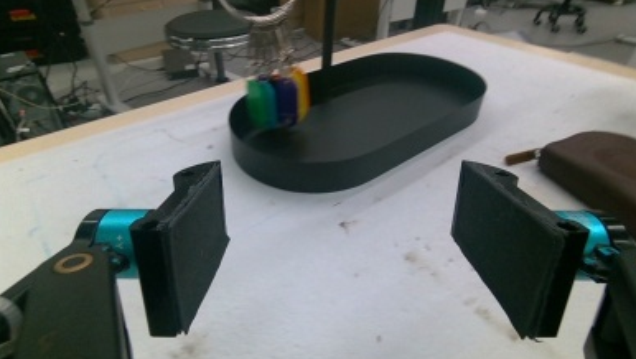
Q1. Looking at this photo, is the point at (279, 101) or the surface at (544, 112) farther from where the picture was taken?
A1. The surface at (544, 112)

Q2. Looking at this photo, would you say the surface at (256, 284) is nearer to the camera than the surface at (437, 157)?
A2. Yes

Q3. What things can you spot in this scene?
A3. I can see a black oval tray, some hanging colorful pieces, a brown zippered case, a white table, a round stool and the gripper's two black pads.

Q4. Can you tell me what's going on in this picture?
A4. An open two-fingered gripper faces a white tabletop where colorful pieces hang by a black tray, with a brown case off to the right.

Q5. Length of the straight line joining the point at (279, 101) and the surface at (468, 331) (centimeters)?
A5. 23.1 centimetres

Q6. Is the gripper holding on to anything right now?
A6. No, nothing.

